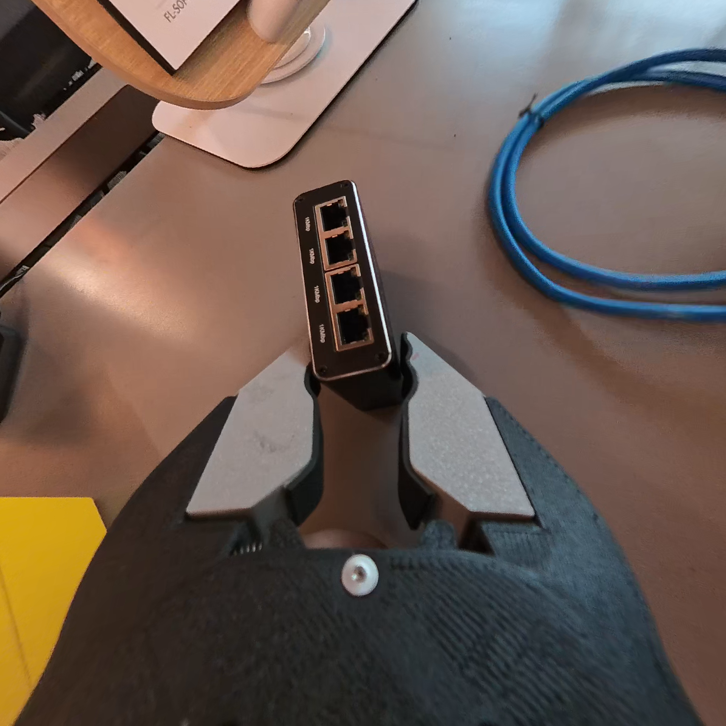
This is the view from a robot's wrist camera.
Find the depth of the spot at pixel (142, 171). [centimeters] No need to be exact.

26 centimeters.

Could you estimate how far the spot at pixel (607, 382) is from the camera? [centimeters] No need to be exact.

14 centimeters.

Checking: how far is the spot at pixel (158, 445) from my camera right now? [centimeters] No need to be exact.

18 centimeters.

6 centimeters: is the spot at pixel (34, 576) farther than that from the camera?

Yep.

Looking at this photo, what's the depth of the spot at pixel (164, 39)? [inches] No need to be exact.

5 inches.

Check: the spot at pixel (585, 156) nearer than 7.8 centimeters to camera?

Nope.

